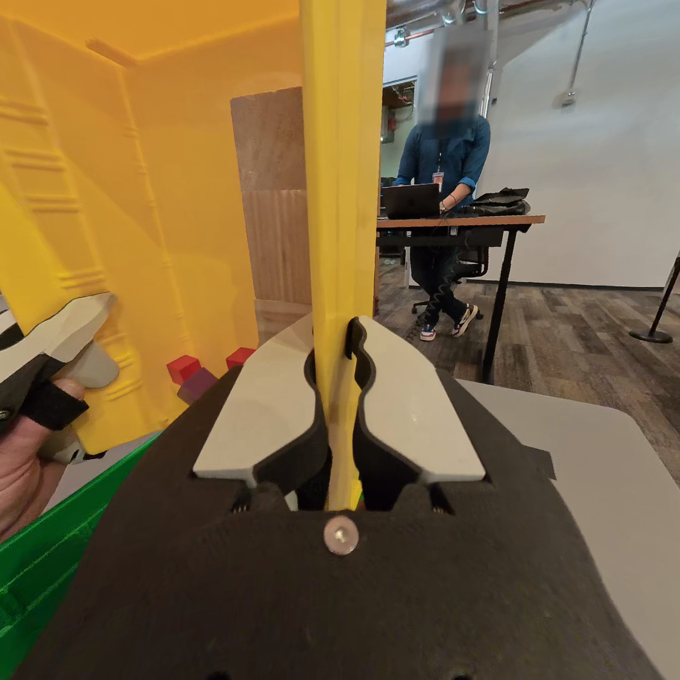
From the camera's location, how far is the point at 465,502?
58 millimetres

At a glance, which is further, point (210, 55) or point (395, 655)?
point (210, 55)

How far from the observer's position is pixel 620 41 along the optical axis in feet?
9.280

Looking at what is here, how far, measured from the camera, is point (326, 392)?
0.353ft

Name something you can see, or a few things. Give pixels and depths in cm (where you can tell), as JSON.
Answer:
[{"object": "person", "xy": [445, 206]}, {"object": "desk", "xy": [460, 220], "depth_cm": 135.0}]

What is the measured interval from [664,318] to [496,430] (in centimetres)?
396.2

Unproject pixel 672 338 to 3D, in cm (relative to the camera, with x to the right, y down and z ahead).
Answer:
(256.6, -1.5, 220.2)

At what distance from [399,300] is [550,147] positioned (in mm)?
2461

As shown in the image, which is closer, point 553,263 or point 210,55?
point 210,55

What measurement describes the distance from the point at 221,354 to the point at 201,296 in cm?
5.0

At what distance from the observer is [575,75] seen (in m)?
3.041

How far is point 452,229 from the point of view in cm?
148.2

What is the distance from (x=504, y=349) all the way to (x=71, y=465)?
8.029 ft

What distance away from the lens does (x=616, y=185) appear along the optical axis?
3.204m

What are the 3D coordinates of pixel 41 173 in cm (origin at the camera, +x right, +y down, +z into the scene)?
(-17.6, -9.8, 16.8)

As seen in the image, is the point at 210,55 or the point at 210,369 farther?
the point at 210,369

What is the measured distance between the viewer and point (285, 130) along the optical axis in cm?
11.9

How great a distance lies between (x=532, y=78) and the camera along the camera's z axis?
318.2cm
